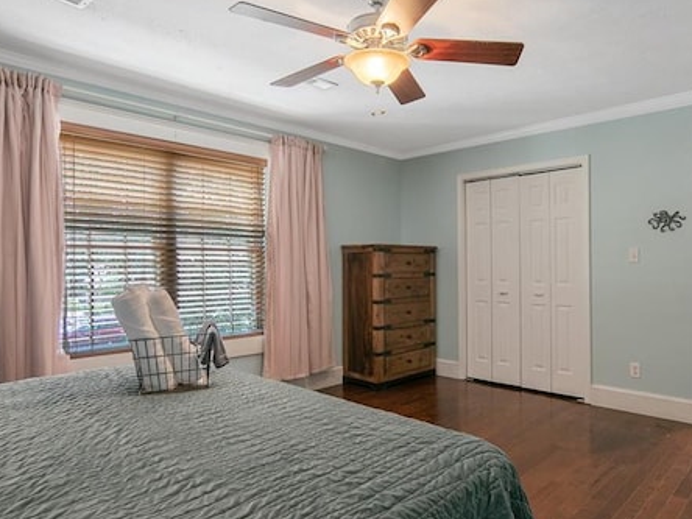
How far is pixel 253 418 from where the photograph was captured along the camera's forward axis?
1401 mm

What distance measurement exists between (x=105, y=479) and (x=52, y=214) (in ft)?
7.83

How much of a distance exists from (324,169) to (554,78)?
2177 mm

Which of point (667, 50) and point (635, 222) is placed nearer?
point (667, 50)

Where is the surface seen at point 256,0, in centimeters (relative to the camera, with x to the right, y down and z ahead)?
(-40, -118, 227)

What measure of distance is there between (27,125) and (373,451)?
2.87 meters

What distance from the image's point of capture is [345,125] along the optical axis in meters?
4.22

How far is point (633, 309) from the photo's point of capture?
3.52 m

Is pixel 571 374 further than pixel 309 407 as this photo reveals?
Yes

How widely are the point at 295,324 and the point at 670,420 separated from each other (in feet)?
9.83

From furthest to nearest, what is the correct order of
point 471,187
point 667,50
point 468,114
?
point 471,187 > point 468,114 > point 667,50

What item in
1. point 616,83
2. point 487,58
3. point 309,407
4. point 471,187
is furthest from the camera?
point 471,187

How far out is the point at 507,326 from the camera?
4.37m

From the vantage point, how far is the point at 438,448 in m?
1.13

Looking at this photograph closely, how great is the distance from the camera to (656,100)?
3365mm

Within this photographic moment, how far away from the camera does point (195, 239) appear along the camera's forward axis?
3717 millimetres

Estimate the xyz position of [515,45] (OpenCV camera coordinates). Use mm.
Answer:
(683, -856, 1888)

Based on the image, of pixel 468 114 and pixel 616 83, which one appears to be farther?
pixel 468 114

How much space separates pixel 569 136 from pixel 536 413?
2.30 meters

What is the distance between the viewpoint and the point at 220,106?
3756mm

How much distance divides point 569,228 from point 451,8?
2.38 m

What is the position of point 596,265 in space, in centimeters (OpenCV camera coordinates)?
(205, 5, 374)

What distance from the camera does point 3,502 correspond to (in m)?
0.95
